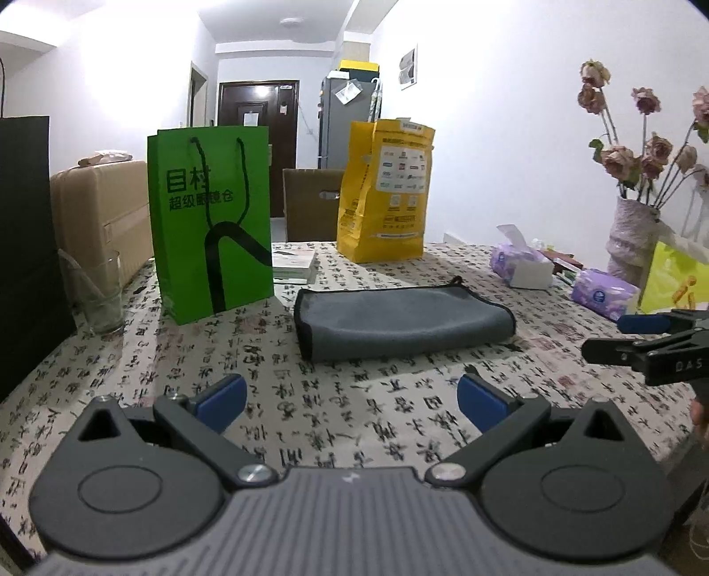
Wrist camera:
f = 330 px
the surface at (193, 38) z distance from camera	245.8 centimeters.
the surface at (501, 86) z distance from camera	113.0 centimeters.
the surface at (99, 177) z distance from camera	37.4 centimeters.
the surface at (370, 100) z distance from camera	286.7 centimeters.
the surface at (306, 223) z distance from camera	138.2 centimeters.
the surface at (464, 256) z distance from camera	82.3 centimeters.
